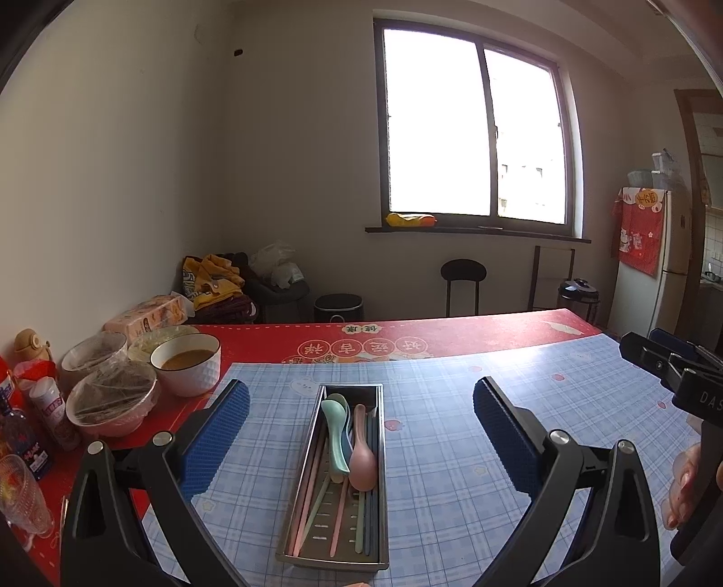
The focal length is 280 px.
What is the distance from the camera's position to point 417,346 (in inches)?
23.93

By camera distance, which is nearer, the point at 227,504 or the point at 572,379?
the point at 227,504

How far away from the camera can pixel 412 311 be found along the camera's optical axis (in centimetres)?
148.4

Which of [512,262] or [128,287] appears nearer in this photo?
[128,287]

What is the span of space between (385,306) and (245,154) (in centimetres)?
110.6

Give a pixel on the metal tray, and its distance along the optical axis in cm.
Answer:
[296,515], 21.3 cm

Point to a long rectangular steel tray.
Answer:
[296,486]

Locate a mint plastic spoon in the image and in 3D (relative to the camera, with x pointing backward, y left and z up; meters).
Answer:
[335, 425], at (-0.342, 0.031, -0.165)

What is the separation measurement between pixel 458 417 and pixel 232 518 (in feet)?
1.124

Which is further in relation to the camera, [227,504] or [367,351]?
[367,351]

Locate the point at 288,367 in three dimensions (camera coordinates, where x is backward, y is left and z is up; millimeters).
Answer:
(-531, 141, -134)

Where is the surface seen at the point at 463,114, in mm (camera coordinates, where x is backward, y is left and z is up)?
(-1304, -623, 1109)

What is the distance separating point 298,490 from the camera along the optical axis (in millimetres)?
231

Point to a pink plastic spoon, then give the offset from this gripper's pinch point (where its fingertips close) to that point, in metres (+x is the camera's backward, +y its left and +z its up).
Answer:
(363,456), offset (-0.158, -0.005, -0.148)

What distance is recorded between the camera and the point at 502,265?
144.5 centimetres

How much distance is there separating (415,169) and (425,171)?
6.1 cm

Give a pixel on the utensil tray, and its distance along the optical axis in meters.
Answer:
(335, 474), 0.279 meters

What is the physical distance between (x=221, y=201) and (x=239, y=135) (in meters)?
0.375

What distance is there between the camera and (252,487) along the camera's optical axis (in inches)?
10.29

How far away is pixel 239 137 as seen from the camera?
1.186m

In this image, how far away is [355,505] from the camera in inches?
9.68

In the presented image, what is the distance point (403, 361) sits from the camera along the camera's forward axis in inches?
21.64

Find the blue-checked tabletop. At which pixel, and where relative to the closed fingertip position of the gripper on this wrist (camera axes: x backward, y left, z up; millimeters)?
(443,452), offset (-186, -112, -166)
